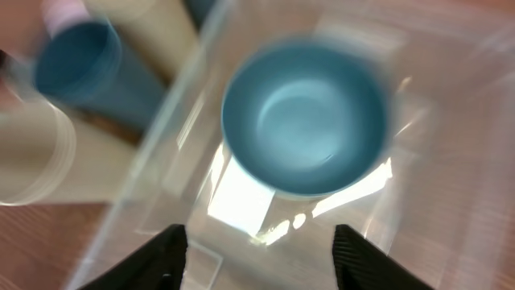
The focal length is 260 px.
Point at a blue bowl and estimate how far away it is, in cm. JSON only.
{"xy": [306, 111], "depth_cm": 33.4}
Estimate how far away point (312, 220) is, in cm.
33.1
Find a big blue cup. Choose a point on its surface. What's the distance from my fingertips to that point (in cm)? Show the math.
Where the fingertips would meet: at (254, 240), depth ≈ 9.5 cm
Big blue cup: at (99, 84), depth ≈ 23.0 cm
Ahead = object depth - fingertip depth = 23.0 - 9.5 = 13.5 cm
Right of the fingertips ≈ -13.8 cm
Down from the fingertips ≈ -8.8 cm
Total distance = √(ahead² + right² + down²) = √(13.5² + (-13.8)² + (-8.8)²) = 21.2 cm
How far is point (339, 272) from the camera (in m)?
0.087
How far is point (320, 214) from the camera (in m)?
0.331
